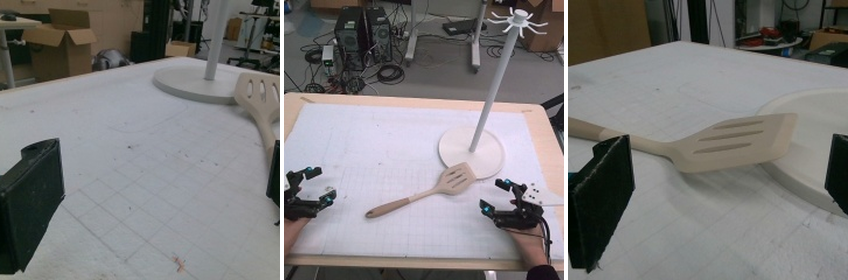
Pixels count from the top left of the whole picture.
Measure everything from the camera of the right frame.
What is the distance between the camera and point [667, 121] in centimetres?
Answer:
29.7
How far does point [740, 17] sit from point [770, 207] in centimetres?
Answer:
322.2
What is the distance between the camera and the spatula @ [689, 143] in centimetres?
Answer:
21.7
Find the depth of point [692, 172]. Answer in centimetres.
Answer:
18.3
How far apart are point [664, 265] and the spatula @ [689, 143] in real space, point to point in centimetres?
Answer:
10.1
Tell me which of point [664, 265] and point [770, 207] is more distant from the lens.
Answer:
point [770, 207]
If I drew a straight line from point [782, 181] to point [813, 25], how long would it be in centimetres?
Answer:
352.1
